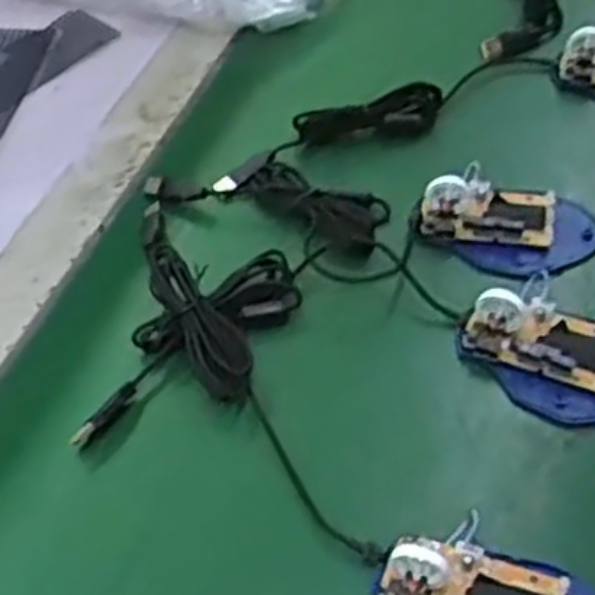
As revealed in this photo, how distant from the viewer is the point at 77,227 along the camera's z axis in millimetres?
655

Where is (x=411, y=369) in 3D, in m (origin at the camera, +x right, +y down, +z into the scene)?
(0.066, 0.043, 0.587)

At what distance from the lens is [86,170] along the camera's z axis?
0.693 metres

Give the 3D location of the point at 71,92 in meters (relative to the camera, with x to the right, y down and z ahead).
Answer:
(-0.177, -0.160, 0.766)

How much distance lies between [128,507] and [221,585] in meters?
0.070

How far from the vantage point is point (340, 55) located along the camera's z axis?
30.72 inches

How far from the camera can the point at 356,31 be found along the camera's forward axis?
0.805m

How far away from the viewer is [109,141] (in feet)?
2.345

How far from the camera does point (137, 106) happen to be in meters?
0.744

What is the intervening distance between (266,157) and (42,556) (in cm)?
32.1

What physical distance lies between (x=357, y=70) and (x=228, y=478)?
0.382 meters

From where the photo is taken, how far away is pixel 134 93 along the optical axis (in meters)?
0.753

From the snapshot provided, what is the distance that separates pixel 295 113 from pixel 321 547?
35.5 centimetres

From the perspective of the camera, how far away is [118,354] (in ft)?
1.884

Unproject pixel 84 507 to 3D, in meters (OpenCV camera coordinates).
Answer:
(-0.112, 0.110, 0.504)

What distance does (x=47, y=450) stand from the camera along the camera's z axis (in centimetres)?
52.9

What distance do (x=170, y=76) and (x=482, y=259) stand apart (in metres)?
0.300

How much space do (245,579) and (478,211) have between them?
29.0cm
